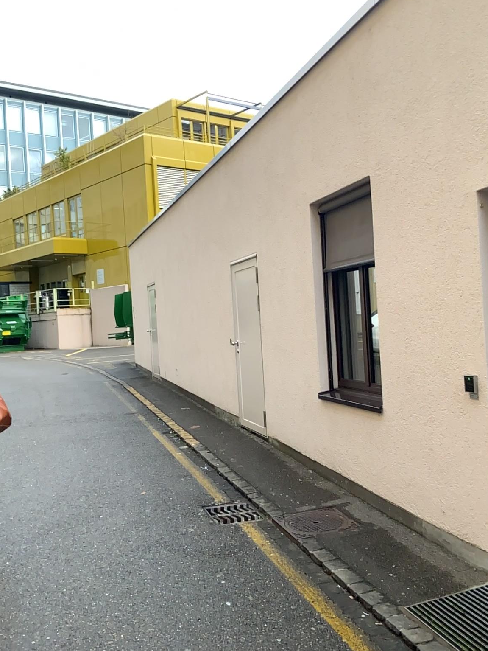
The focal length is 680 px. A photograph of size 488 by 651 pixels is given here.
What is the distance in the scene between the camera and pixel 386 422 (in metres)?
4.97

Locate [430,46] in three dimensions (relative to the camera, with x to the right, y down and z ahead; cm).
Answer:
(114, -169, 407)

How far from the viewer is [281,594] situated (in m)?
3.80

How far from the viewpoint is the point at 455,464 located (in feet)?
13.4

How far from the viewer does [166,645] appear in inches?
130

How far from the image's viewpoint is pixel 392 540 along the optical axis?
4589 millimetres

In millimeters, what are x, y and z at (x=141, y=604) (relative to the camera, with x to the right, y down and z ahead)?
(-557, 1511, 3723)

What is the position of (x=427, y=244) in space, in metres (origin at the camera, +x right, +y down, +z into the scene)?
(1.16, -0.51, 4.25)

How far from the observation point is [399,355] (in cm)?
470

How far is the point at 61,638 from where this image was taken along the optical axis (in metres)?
3.37

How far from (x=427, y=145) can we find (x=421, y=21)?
2.56ft

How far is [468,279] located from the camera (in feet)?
12.6

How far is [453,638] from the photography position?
3231 millimetres
